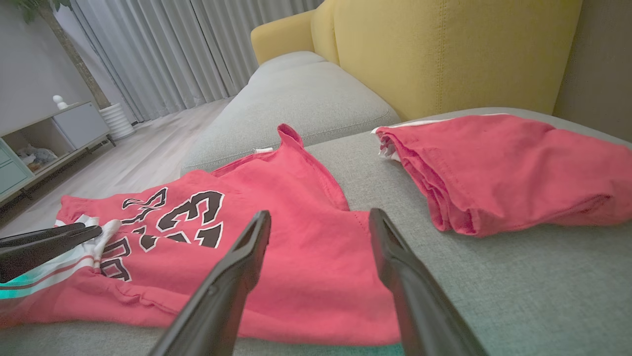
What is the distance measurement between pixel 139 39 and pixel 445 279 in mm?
4114

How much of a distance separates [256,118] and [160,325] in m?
0.555

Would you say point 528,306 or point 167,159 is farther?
point 167,159

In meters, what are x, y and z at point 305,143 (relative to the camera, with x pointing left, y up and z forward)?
(0.025, 0.121, 0.544)

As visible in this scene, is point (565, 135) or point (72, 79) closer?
point (565, 135)

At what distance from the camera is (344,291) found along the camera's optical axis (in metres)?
0.148

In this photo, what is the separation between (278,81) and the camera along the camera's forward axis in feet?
3.402

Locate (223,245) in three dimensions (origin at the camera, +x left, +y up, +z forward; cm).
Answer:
(8.0, -4.2, 21.0)

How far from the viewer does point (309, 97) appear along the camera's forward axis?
672mm

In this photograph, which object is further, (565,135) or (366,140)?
(366,140)

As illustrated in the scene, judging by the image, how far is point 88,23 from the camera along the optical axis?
108.38 inches

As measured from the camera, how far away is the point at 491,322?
0.128 metres

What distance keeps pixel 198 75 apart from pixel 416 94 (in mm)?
3501

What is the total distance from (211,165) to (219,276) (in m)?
0.532

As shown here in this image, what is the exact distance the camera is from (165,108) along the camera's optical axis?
132.27 inches

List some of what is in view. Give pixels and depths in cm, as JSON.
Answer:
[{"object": "yellow armchair", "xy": [444, 50], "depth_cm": 45.1}, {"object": "low cabinet", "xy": [50, 128], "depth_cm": 194.5}]

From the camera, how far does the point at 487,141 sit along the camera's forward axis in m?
0.202

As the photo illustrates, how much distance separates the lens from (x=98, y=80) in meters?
2.819
